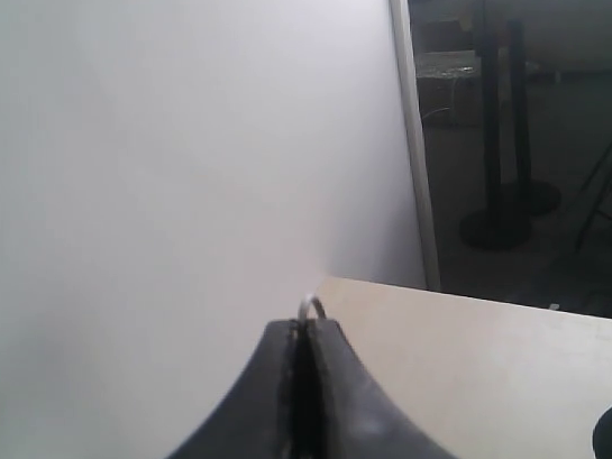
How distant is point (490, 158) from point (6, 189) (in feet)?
7.593

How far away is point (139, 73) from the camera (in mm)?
735

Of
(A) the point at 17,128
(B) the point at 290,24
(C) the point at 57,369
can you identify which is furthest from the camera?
(B) the point at 290,24

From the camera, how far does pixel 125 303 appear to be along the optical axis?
0.749 m

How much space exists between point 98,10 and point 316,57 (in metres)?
0.528

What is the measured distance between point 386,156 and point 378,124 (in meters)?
0.102

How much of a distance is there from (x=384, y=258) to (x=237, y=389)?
1.453 m

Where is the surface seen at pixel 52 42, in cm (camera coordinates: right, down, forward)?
(-28.9, -21.4, 62.4)

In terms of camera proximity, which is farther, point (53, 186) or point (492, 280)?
point (492, 280)

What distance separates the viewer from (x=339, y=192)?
125.9 centimetres

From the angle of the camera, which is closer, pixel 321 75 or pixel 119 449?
pixel 119 449

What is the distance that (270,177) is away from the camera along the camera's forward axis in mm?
1014

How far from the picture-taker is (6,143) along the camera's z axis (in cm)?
58.9

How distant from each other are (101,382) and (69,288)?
14.0 cm

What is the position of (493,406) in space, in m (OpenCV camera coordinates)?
(0.285, 0.269, 0.861)

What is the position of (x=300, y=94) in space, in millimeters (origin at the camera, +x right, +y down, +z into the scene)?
(-11, -265, 1078)

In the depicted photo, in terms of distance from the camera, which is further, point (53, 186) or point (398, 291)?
point (398, 291)

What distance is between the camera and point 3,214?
0.595 metres

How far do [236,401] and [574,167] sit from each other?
3309 mm

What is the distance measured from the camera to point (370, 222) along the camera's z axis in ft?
4.660

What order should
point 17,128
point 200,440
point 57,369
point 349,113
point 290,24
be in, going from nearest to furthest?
point 200,440, point 17,128, point 57,369, point 290,24, point 349,113

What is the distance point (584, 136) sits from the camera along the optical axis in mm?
3317

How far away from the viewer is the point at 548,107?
12.169ft
